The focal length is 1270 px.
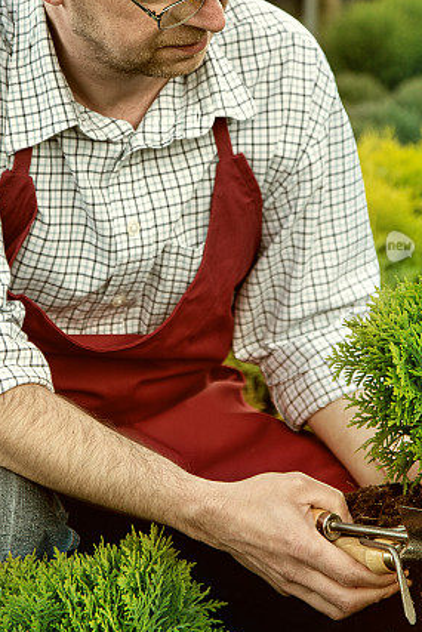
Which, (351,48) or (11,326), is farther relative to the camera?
(351,48)

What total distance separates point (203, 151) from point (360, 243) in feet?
1.20

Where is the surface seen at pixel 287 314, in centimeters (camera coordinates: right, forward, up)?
(15, 246, 0)

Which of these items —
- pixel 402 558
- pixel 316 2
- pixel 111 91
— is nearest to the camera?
pixel 402 558

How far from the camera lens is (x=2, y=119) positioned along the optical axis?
7.30 ft

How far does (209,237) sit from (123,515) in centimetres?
53

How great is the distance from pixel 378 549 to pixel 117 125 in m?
0.90

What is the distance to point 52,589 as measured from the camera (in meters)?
1.84

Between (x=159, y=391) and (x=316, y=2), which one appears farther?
(x=316, y=2)

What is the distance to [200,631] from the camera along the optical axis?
6.11 ft

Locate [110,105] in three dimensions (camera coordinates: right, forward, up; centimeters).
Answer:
(-18, 229, 38)

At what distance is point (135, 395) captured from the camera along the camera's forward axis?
7.94ft

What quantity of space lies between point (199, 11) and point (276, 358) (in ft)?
2.48

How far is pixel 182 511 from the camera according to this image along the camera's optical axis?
1972mm

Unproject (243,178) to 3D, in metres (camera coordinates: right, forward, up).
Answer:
(0.06, 2.35, 0.26)

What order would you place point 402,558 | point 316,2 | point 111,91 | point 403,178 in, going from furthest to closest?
1. point 316,2
2. point 403,178
3. point 111,91
4. point 402,558

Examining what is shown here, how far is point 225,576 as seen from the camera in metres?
2.34

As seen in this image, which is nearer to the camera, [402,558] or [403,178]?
[402,558]

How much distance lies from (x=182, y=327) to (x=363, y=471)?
425mm

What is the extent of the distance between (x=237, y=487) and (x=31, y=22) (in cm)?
92

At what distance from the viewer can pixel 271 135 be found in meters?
2.36

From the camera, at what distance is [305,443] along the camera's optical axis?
244 centimetres

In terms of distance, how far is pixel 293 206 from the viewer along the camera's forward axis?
7.92ft
